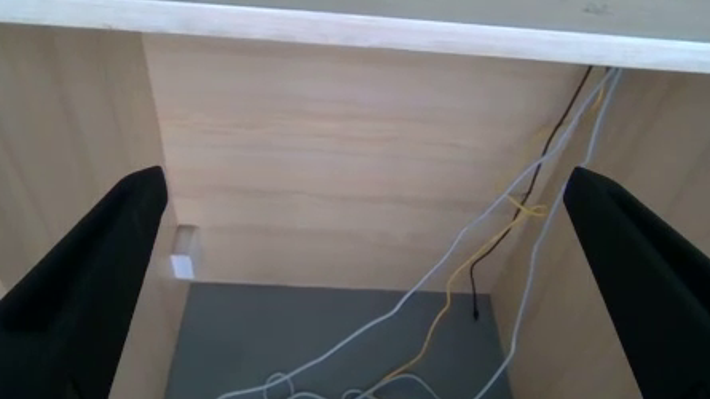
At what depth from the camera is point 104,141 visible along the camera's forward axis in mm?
702

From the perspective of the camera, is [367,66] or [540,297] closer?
[367,66]

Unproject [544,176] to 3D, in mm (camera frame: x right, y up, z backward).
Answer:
(369, 44, -1050)

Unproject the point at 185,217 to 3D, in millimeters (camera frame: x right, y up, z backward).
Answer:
(-364, -41, -1126)

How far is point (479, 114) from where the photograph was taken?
96.3 cm

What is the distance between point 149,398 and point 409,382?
548 mm

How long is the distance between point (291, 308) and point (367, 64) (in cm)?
64.1

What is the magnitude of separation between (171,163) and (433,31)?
0.859 meters

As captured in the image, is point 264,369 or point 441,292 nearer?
point 264,369

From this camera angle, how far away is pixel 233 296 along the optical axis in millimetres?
1267

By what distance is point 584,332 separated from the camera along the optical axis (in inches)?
37.21

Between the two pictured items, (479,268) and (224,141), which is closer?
(224,141)

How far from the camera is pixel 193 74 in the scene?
880 mm

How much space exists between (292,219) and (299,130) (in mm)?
243

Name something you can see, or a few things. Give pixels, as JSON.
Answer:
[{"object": "dangling cables", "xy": [476, 313]}]

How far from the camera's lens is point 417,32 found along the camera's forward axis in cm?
25.6

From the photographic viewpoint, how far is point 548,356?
41.79 inches

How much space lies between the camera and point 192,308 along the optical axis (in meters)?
1.235
